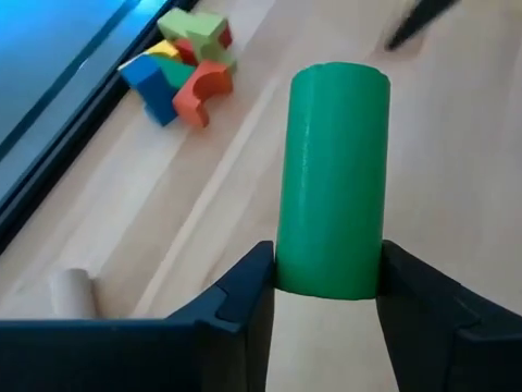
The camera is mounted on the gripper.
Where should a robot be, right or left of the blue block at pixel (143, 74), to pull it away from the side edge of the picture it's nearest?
Right.
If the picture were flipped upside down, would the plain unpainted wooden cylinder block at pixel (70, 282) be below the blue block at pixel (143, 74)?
No.
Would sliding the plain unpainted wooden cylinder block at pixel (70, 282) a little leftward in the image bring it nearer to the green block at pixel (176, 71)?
No.
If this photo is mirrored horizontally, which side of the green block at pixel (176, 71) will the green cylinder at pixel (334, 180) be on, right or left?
Left.
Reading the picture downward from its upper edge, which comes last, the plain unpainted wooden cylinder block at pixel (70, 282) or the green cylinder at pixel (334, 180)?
The plain unpainted wooden cylinder block.
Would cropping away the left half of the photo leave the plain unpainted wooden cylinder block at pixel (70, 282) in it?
No.
